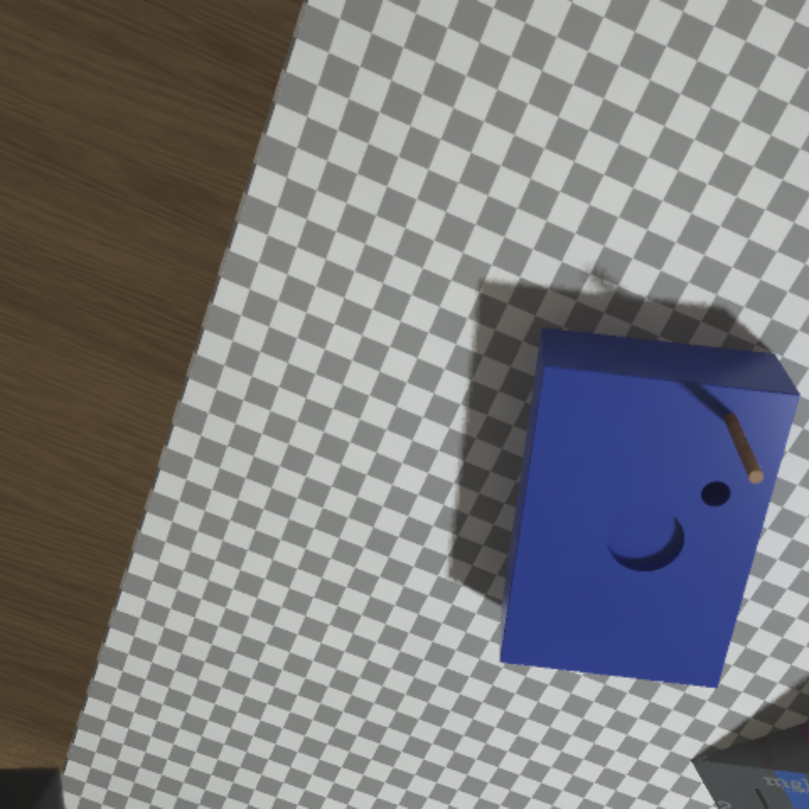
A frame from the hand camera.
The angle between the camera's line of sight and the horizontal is 64°.
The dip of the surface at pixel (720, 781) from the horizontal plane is 29°.
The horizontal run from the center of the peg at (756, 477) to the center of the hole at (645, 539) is 6.0 cm.
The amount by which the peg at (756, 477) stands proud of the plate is 4.3 cm.
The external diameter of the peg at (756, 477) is 0.5 cm.
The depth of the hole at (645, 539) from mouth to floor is 0.6 cm.
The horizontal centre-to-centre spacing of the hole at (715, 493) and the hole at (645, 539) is 3.3 cm.
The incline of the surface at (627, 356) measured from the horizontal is 90°.
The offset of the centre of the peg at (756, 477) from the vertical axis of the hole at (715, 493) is 3.2 cm.
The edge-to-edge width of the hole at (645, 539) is 3.0 cm.
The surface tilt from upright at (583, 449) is 90°.
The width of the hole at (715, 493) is 1.1 cm.
